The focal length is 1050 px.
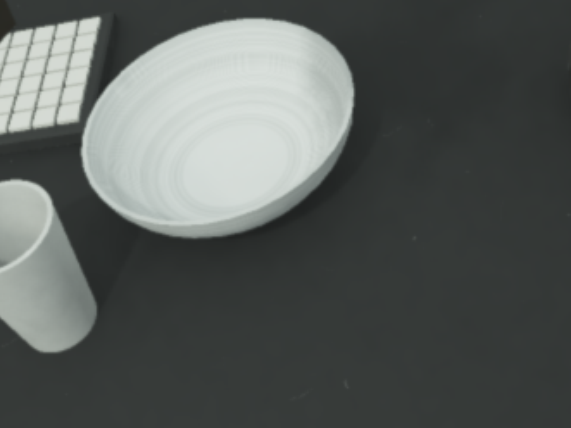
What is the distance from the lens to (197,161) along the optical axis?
711 mm

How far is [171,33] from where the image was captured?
81.2 centimetres

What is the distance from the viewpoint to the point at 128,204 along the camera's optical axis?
669 millimetres

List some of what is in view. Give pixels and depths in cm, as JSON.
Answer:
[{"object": "bowl", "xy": [219, 128], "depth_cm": 72.5}, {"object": "cup", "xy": [30, 283], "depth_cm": 58.1}]

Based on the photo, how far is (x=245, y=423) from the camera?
57.8 cm

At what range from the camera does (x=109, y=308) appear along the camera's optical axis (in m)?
0.65

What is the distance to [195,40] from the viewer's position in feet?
2.38

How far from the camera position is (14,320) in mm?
607

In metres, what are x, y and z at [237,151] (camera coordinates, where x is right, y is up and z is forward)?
(-0.033, 0.042, 0.708)

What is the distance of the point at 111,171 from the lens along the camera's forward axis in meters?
0.69
